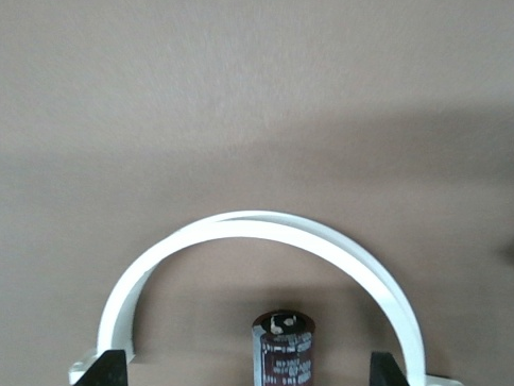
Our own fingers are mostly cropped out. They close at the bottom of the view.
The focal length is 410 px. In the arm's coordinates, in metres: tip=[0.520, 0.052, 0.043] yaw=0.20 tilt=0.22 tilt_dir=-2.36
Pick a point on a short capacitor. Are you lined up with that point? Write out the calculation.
Short capacitor: pixel (281, 333)
Going straight down, the gripper lands at: (261, 343)
Offset right in the image ≈ 0.009 m
Offset up in the image ≈ 0.003 m
Image right, in the arm's axes = (cos(yaw), sin(yaw)) = (cos(0.20), sin(0.20)) = (0.980, 0.199)
Image up, in the arm's axes = (-sin(yaw), cos(yaw)) = (-0.199, 0.980)
Move = offset right × image right + offset up × image up = 0.009 × (0.980, 0.199) + 0.003 × (-0.199, 0.980) = (0.008, 0.005) m
New position = tip + move = (0.520, 0.052) + (0.008, 0.005) = (0.528, 0.057) m
Distance to move = √(0.008² + 0.005²) = 0.009 m
Lined up (within 0.02 m)? 0.009 < 0.02, so yes
